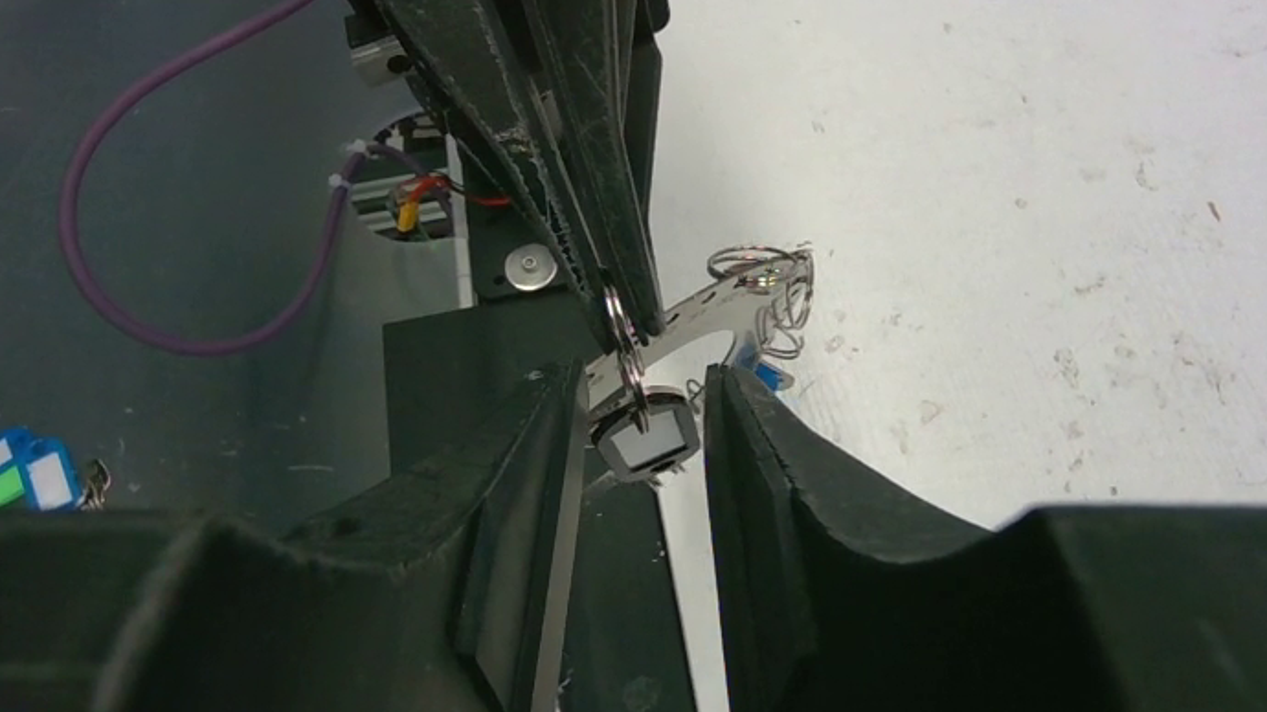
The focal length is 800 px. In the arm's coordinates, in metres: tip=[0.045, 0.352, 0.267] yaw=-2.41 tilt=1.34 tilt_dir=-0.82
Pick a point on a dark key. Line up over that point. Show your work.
Dark key: pixel (643, 433)
Spot straight below the gripper: (649, 406)
Error right in the image ~ -0.001 m
Error up in the image ~ -0.004 m
Image right, in the arm's axes = (cos(yaw), sin(yaw)) = (cos(-2.41), sin(-2.41)) = (-0.744, -0.668)
Image up, in the arm's axes = (-sin(yaw), cos(yaw)) = (0.668, -0.744)
Move = error right * image right + error up * image up = -0.001 * (-0.744, -0.668) + (-0.004) * (0.668, -0.744) = (-0.002, 0.004) m
Goal = tip + move = (0.045, 0.352) + (-0.002, 0.004) = (0.043, 0.356) m
Length of the move = sqrt((-0.002)**2 + 0.004**2) = 0.004 m
Lined up before moving (within 0.02 m)? 0.004 < 0.02, so yes
